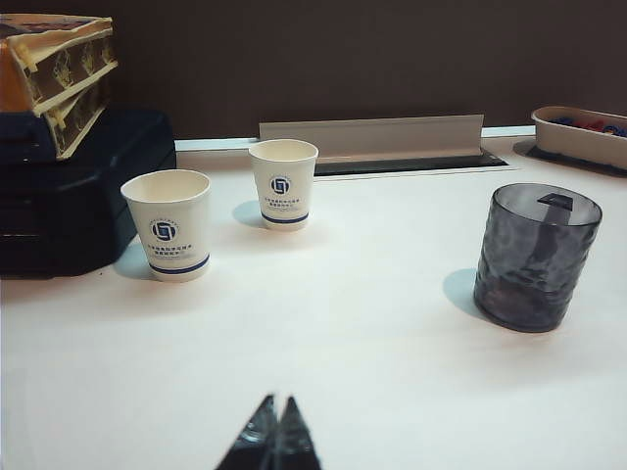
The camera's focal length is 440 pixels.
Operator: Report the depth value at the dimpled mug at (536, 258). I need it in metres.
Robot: 0.326 metres.
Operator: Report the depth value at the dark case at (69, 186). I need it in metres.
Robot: 0.384 metres.
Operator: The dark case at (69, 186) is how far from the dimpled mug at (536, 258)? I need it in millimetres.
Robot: 383 millimetres.
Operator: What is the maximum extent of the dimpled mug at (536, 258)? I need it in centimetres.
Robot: 12.4 centimetres.
